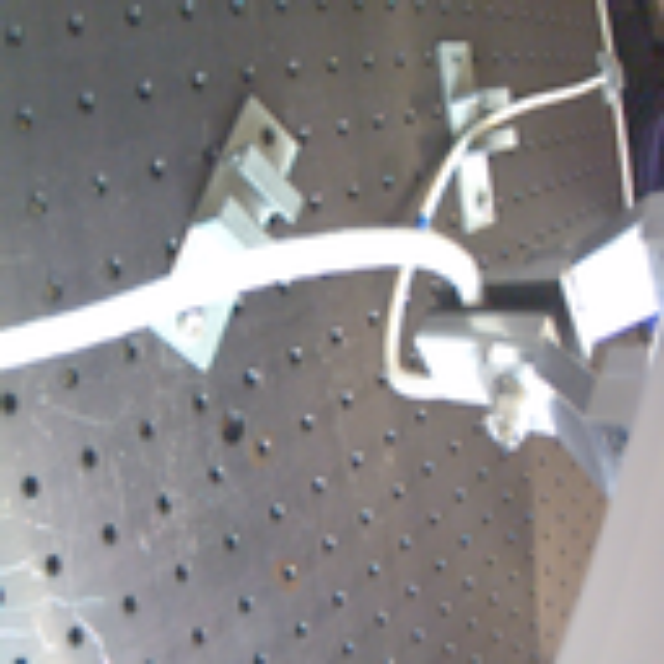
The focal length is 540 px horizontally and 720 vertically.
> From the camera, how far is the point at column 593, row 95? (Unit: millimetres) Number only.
450
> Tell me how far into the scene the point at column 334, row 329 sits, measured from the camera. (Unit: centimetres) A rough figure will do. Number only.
27
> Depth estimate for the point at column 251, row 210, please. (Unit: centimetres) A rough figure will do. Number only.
24
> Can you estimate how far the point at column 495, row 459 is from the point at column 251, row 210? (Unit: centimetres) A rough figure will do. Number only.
21
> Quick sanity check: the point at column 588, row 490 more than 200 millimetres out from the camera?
yes
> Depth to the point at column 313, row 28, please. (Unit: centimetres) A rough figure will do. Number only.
26
